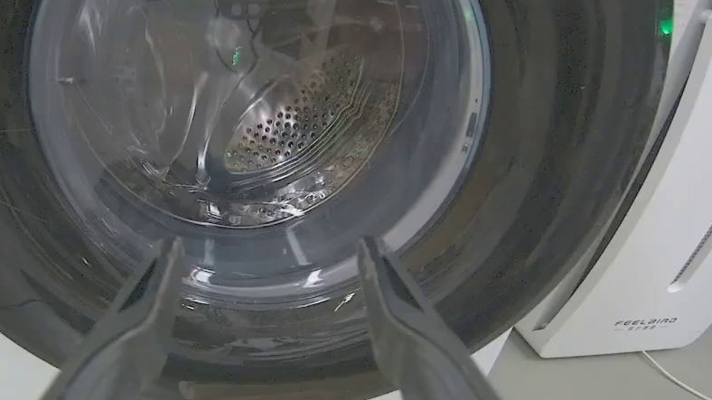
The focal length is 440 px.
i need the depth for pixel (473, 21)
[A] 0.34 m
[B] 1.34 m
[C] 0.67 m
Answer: A
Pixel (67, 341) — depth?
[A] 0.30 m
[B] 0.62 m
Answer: A
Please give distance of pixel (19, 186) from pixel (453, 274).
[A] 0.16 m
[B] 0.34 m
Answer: B
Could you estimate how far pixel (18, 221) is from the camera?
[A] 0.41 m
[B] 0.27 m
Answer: B
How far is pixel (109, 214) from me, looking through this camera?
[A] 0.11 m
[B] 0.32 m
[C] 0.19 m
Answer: B
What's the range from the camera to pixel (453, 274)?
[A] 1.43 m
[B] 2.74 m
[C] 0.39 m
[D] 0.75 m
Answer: C
